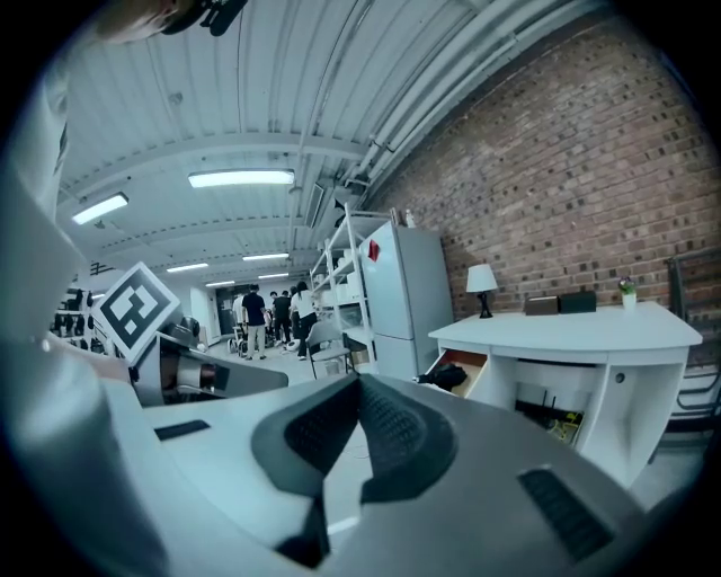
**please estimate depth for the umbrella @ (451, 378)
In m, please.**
Approx. 0.751 metres

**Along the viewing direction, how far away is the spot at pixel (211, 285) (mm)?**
Approx. 4352 millimetres

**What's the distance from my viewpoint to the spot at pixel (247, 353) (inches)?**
Approx. 128.3 inches

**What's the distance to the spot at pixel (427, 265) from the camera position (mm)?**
Approx. 1275 millimetres

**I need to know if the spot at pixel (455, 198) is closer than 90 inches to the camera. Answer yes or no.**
Yes

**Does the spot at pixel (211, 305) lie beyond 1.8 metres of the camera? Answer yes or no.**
Yes

